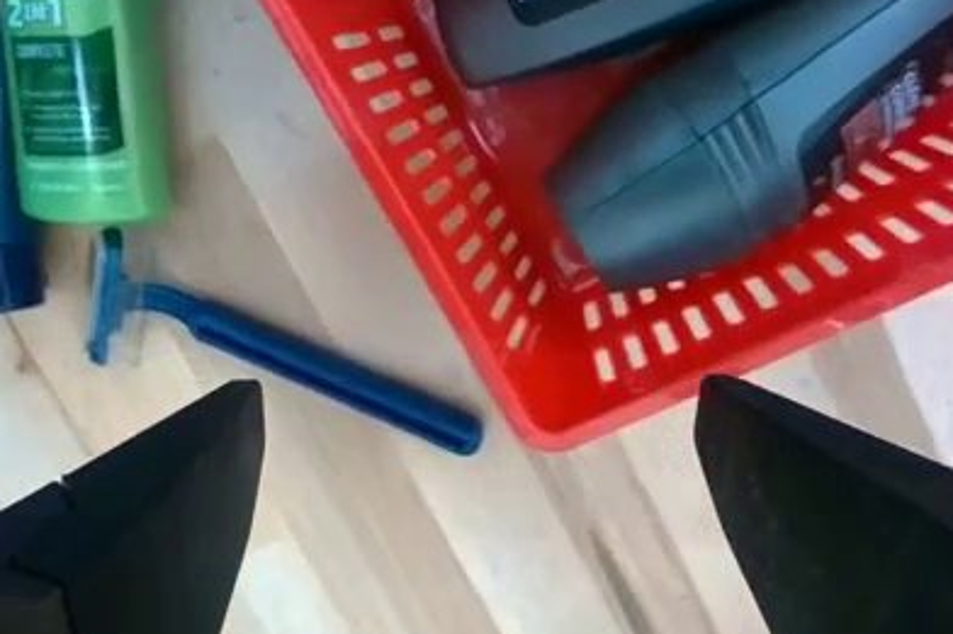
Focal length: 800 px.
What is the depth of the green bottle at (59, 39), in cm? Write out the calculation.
True size ≈ 3.5 cm
Opposite edges: (4, 44), (157, 33)
Size in the image = sqrt((157 - 4)^2 + (44 - 33)^2) = 153 px
Depth = focal length * true size / size in the image = 800 * 3.5 / 153 = 18.3 cm
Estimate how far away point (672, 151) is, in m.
0.149
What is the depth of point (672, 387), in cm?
15.1
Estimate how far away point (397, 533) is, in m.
0.234
